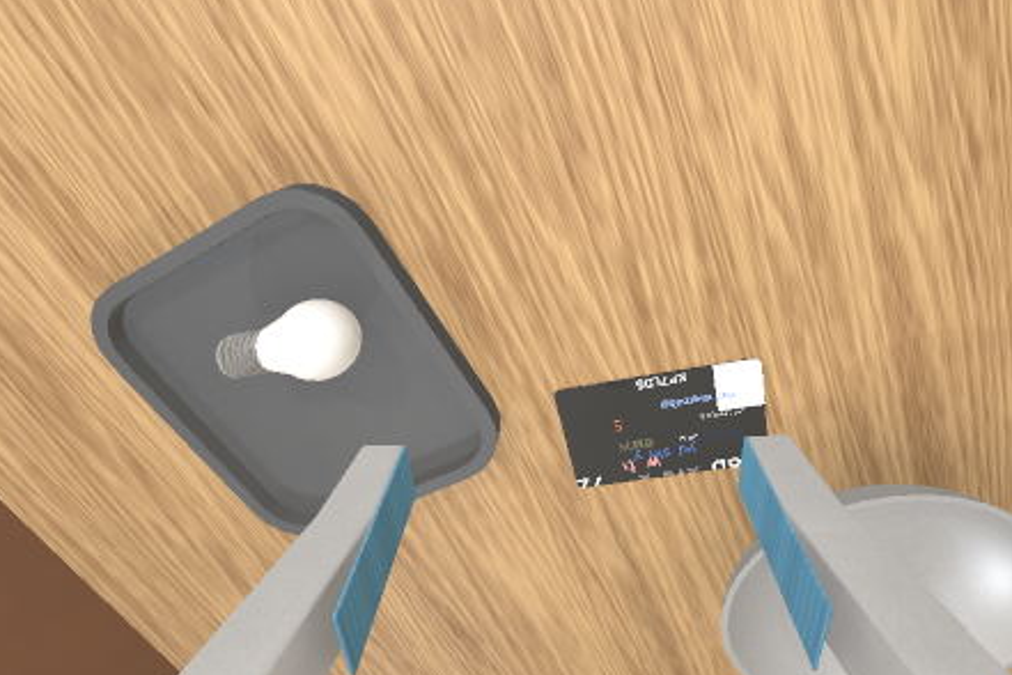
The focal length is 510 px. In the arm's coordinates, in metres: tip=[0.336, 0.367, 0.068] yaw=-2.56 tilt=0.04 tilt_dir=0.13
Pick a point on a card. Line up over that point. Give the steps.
Card: at (662, 423)
Going straight down, the gripper lands at: (577, 305)
Gap right in the picture ≈ 0.035 m
Gap up in the picture ≈ -0.056 m
Picture right, in the arm's axes = (cos(yaw), sin(yaw)) = (cos(-2.56), sin(-2.56)) = (-0.836, -0.549)
Picture up, in the arm's axes = (-sin(yaw), cos(yaw)) = (0.549, -0.836)
Move = gap right × picture right + gap up × picture up = 0.035 × (-0.836, -0.549) + (-0.056) × (0.549, -0.836) = (-0.060, 0.028) m
Goal = tip + move = (0.336, 0.367) + (-0.060, 0.028) = (0.276, 0.395) m
Length of the move = √((-0.060)² + 0.028²) = 0.066 m
Lined up before moving (within 0.02 m)? 0.066 ≥ 0.02, so no
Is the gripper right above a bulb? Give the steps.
Bulb: at (297, 343)
Going straight down, the gripper lands at: (577, 305)
Gap right in the picture ≈ -0.097 m
Gap up in the picture ≈ 0.002 m
Picture right, in the arm's axes = (cos(yaw), sin(yaw)) = (cos(-2.56), sin(-2.56)) = (-0.836, -0.549)
Picture up, in the arm's axes = (-sin(yaw), cos(yaw)) = (0.549, -0.836)
Move = gap right × picture right + gap up × picture up = -0.097 × (-0.836, -0.549) + 0.002 × (0.549, -0.836) = (0.082, 0.052) m
Goal = tip + move = (0.336, 0.367) + (0.082, 0.052) = (0.418, 0.419) m
Length of the move = √(0.082² + 0.052²) = 0.097 m
Lined up (within 0.02 m)? 0.097 ≥ 0.02, so no
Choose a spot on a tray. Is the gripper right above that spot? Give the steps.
Tray: at (287, 416)
Going straight down, the gripper lands at: (577, 305)
Gap right in the picture ≈ -0.128 m
Gap up in the picture ≈ -0.050 m
Picture right, in the arm's axes = (cos(yaw), sin(yaw)) = (cos(-2.56), sin(-2.56)) = (-0.836, -0.549)
Picture up, in the arm's axes = (-sin(yaw), cos(yaw)) = (0.549, -0.836)
Move = gap right × picture right + gap up × picture up = -0.128 × (-0.836, -0.549) + (-0.050) × (0.549, -0.836) = (0.080, 0.112) m
Goal = tip + move = (0.336, 0.367) + (0.080, 0.112) = (0.416, 0.479) m
Length of the move = √(0.080² + 0.112²) = 0.138 m
Lined up (within 0.02 m)? 0.138 ≥ 0.02, so no
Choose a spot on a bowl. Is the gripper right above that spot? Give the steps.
Bowl: at (942, 552)
Going straight down, the gripper lands at: (577, 305)
Gap right in the picture ≈ 0.165 m
Gap up in the picture ≈ -0.125 m
Picture right, in the arm's axes = (cos(yaw), sin(yaw)) = (cos(-2.56), sin(-2.56)) = (-0.836, -0.549)
Picture up, in the arm's axes = (-sin(yaw), cos(yaw)) = (0.549, -0.836)
Move = gap right × picture right + gap up × picture up = 0.165 × (-0.836, -0.549) + (-0.125) × (0.549, -0.836) = (-0.207, 0.014) m
Goal = tip + move = (0.336, 0.367) + (-0.207, 0.014) = (0.129, 0.381) m
Length of the move = √((-0.207)² + 0.014²) = 0.207 m
Lined up (within 0.02 m)? 0.207 ≥ 0.02, so no
